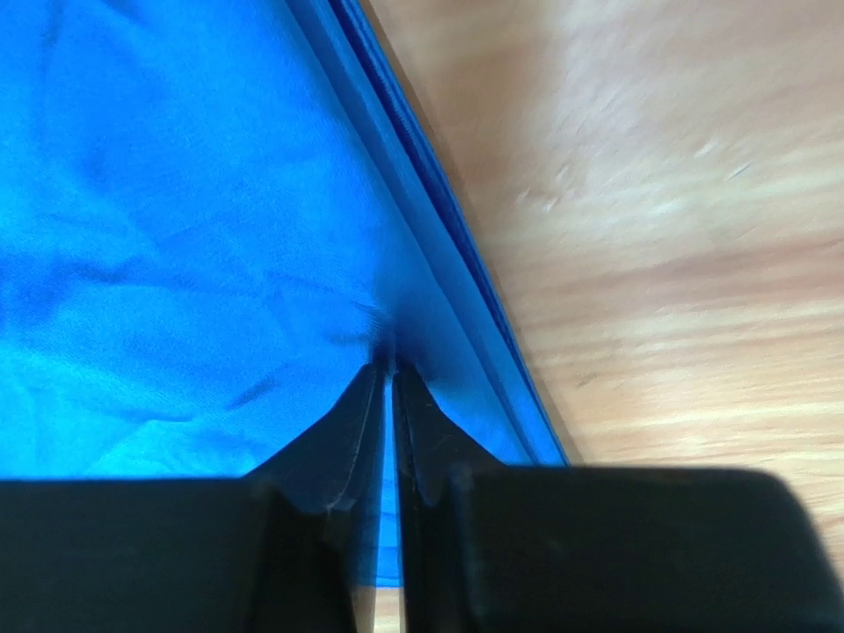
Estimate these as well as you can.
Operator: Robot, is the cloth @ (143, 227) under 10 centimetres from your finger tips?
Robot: Yes.
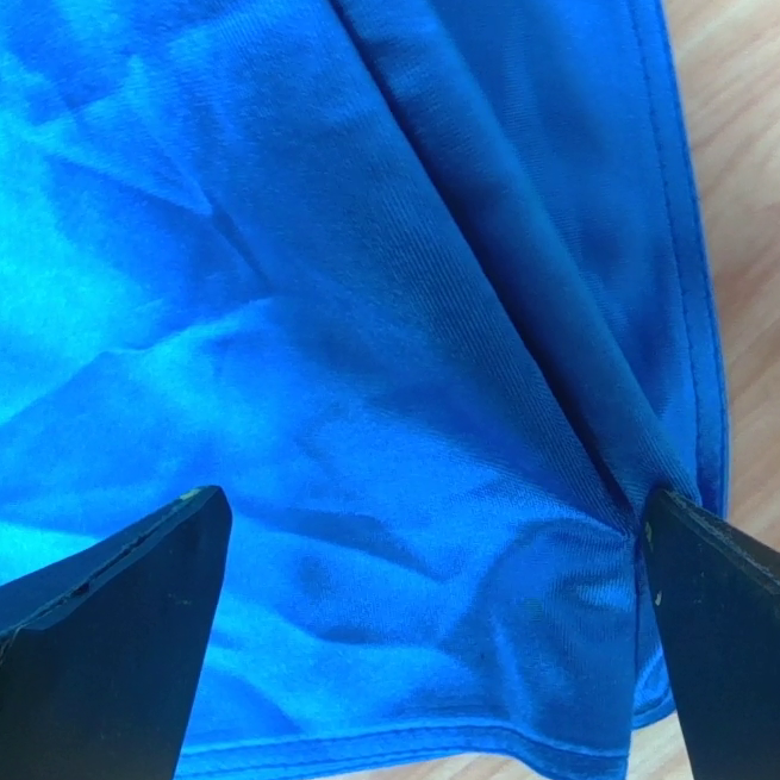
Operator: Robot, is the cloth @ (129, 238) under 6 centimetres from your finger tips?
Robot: No.
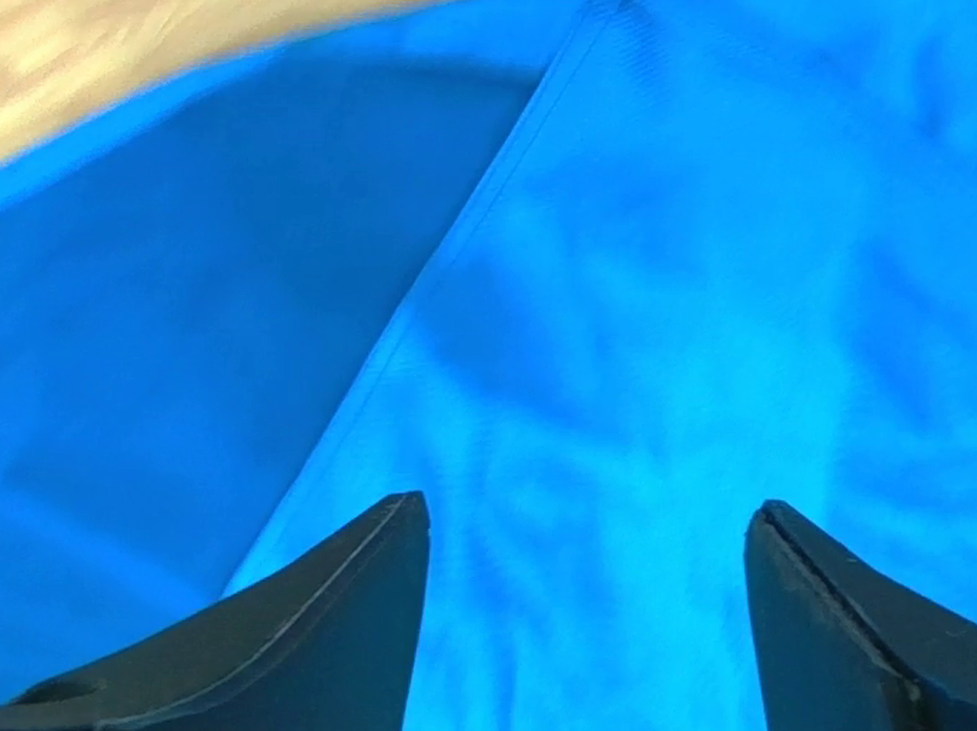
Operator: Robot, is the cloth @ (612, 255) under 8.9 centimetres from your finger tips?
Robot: No.
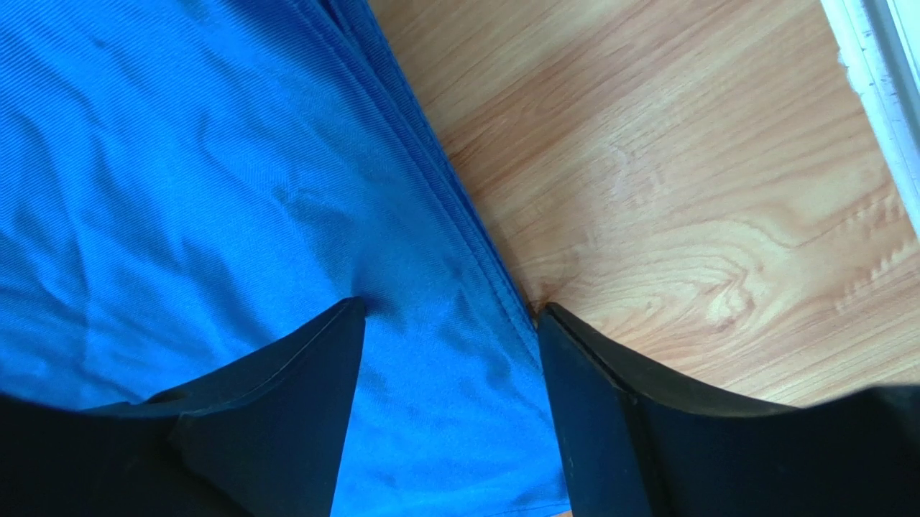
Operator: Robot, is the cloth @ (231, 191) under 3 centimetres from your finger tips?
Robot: No.
